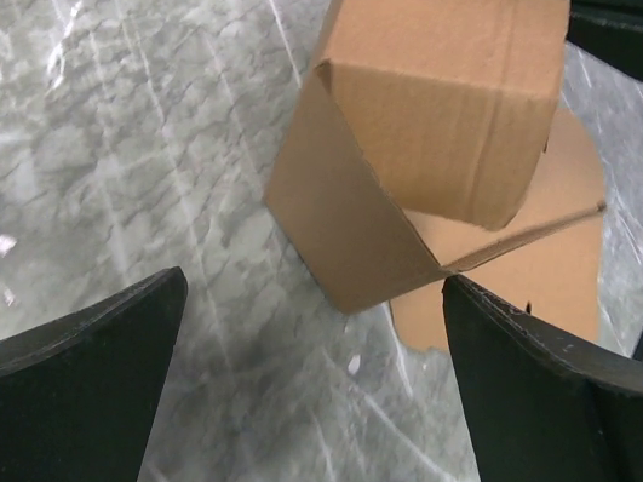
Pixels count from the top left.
Which object has the greater depth, the spot at (530, 75) or the spot at (144, 46)?
A. the spot at (144, 46)
B. the spot at (530, 75)
A. the spot at (144, 46)
Which object has the greater depth, the spot at (606, 53) or the spot at (332, 333)?
A. the spot at (332, 333)
B. the spot at (606, 53)
A. the spot at (332, 333)
Which object has the greater depth, the spot at (503, 75) or the spot at (615, 365)?
A. the spot at (615, 365)
B. the spot at (503, 75)
B. the spot at (503, 75)
please estimate depth for the spot at (220, 198)
A. 359 mm
B. 205 mm
B. 205 mm
